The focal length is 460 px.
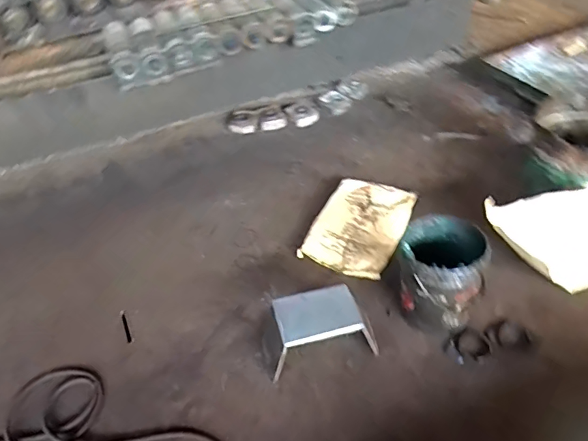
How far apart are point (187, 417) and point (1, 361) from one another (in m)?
0.787

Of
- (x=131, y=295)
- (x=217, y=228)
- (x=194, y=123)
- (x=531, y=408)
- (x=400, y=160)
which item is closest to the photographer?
(x=531, y=408)

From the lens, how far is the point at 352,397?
1.623 meters

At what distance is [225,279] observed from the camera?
1.979 metres

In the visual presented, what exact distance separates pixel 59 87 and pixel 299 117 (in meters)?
1.353

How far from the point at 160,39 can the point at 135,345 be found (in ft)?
5.767

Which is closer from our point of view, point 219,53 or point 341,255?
point 341,255

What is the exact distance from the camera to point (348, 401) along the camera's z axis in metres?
1.615

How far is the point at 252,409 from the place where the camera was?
1594mm

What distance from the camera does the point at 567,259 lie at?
1.826m

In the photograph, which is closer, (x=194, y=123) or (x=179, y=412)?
(x=179, y=412)

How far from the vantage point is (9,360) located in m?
1.757

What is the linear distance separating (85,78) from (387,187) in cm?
165.4

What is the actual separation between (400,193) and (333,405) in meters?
1.117

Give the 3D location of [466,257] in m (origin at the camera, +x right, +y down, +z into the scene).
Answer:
(0.621, 0.135, 1.646)

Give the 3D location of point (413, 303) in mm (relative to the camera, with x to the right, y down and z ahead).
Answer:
(460, 320, 1760)

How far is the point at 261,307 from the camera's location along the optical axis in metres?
1.878

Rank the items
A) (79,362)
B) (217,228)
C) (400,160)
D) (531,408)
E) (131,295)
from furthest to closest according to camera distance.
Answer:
(400,160) > (217,228) > (131,295) > (79,362) > (531,408)

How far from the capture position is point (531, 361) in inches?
63.49

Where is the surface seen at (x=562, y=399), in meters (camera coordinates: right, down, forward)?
(0.869, 0.579, 1.483)

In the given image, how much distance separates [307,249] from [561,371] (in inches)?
41.96

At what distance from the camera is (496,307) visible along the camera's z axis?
5.741 feet

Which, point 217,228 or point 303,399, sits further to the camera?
point 217,228
